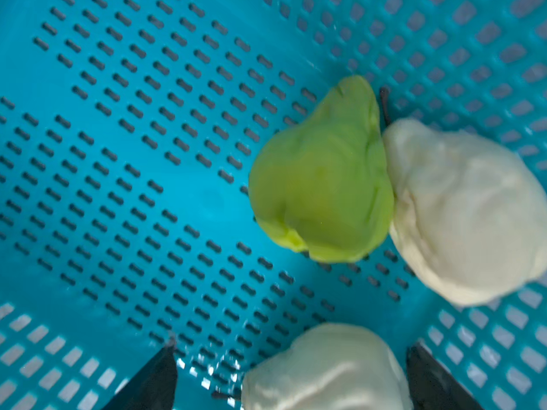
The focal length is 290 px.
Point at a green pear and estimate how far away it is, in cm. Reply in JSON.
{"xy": [323, 178], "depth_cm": 10.7}
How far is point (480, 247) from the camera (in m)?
0.119
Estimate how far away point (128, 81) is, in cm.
16.7
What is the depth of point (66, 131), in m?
0.168
